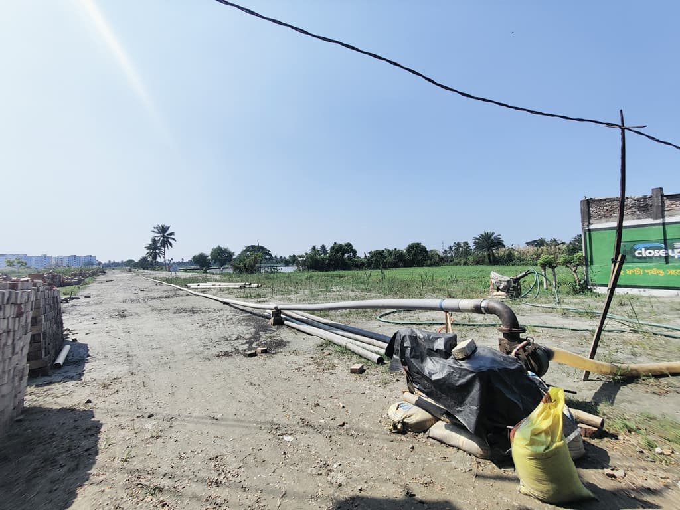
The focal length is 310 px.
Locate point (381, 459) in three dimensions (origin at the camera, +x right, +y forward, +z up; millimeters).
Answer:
(322, 2418, -1588)

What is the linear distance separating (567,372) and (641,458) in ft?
6.35

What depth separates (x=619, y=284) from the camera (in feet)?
38.4

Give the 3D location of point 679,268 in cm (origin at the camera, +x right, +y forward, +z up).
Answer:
(1127, 1038, -45)

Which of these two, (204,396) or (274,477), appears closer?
(274,477)

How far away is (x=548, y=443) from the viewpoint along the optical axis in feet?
5.89

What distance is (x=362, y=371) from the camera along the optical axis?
172 inches

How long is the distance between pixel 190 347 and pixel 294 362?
240cm

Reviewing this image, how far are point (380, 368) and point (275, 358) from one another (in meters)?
1.80

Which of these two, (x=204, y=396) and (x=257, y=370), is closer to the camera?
(x=204, y=396)

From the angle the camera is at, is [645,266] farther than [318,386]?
Yes

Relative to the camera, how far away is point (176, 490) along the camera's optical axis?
214 cm

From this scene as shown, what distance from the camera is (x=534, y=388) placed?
2.43 metres

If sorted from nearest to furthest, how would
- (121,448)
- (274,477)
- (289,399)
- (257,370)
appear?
(274,477)
(121,448)
(289,399)
(257,370)

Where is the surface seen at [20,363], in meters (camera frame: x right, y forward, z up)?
(-3.25, 3.18, -1.11)

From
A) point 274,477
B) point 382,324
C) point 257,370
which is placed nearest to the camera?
point 274,477

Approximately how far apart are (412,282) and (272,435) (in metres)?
14.8

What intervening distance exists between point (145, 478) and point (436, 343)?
8.21 ft

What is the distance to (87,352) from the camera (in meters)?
5.85

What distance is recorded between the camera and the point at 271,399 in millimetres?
3600

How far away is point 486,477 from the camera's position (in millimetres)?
2158

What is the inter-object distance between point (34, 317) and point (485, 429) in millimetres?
6006

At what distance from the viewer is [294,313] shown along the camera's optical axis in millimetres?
8695
